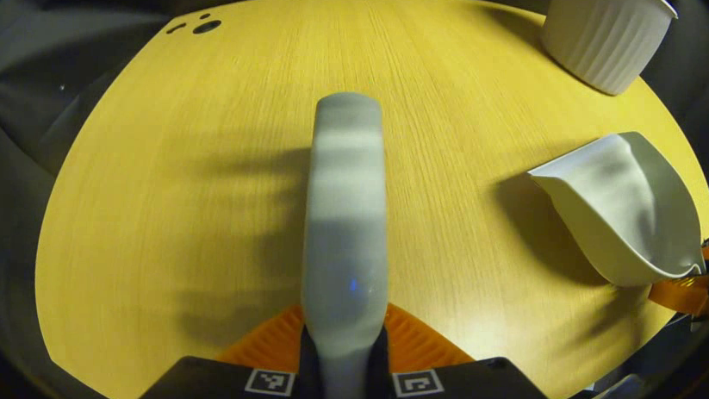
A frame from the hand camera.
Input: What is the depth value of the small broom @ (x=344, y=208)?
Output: approx. 0.122 meters
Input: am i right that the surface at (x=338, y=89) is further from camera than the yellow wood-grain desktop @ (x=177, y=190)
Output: yep
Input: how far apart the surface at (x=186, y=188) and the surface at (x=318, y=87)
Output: approx. 0.165 meters
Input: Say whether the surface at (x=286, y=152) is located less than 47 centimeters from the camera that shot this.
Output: yep
